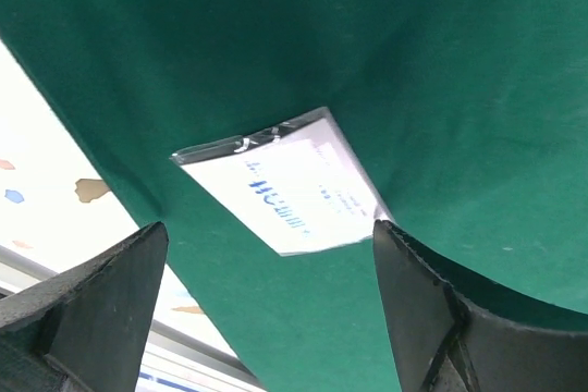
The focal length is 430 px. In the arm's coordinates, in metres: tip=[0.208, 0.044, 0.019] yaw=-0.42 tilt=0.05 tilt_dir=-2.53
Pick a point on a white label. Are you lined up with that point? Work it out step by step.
White label: at (299, 190)
Going straight down, the gripper lands at: (270, 211)
Offset right in the image ~ 0.009 m
Offset up in the image ~ 0.014 m
Image right, in the arm's axes = (cos(yaw), sin(yaw)) = (cos(-0.42), sin(-0.42)) = (0.913, -0.408)
Image up, in the arm's axes = (-sin(yaw), cos(yaw)) = (0.408, 0.913)
Move = offset right * image right + offset up * image up = 0.009 * (0.913, -0.408) + 0.014 * (0.408, 0.913) = (0.014, 0.009) m
Goal = tip + move = (0.208, 0.044) + (0.014, 0.009) = (0.222, 0.053) m
Length of the move = sqrt(0.014**2 + 0.009**2) = 0.017 m
Lined up (within 0.02 m)? 0.017 < 0.02, so yes
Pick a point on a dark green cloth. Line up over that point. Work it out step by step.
Dark green cloth: at (458, 24)
Going straight down, the gripper lands at: (270, 211)
Offset right in the image ~ 0.043 m
Offset up in the image ~ 0.078 m
Image right, in the arm's axes = (cos(yaw), sin(yaw)) = (cos(-0.42), sin(-0.42)) = (0.913, -0.408)
Image up, in the arm's axes = (-sin(yaw), cos(yaw)) = (0.408, 0.913)
Move = offset right * image right + offset up * image up = 0.043 * (0.913, -0.408) + 0.078 * (0.408, 0.913) = (0.071, 0.054) m
Goal = tip + move = (0.208, 0.044) + (0.071, 0.054) = (0.279, 0.098) m
Length of the move = sqrt(0.071**2 + 0.054**2) = 0.089 m
Lined up already (within 0.02 m)? 0.089 >= 0.02, so no
